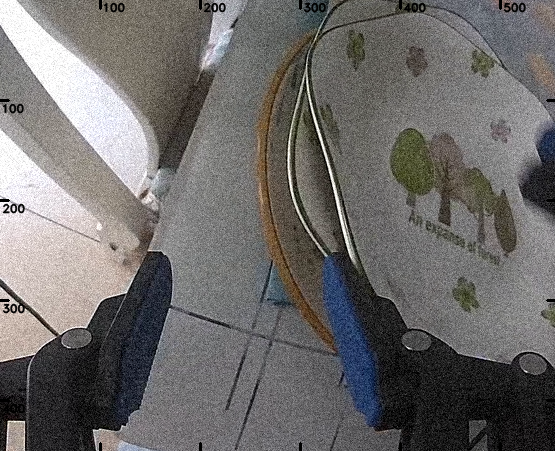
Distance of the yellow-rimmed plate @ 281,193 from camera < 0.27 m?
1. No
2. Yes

2

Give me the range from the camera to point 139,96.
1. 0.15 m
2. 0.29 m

2

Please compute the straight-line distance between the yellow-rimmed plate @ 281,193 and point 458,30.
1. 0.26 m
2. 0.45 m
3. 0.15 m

3

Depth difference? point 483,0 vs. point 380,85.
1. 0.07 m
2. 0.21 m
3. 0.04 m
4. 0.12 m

4

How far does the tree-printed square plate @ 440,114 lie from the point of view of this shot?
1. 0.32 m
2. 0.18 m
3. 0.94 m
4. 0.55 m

2

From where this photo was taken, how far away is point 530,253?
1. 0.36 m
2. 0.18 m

2

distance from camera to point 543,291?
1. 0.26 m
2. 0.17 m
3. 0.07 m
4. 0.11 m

2

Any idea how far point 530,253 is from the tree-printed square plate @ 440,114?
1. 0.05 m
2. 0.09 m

2

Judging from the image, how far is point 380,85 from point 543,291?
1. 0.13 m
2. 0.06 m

1

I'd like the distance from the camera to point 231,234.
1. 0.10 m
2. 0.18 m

2

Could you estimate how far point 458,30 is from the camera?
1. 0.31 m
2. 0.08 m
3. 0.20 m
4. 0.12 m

3

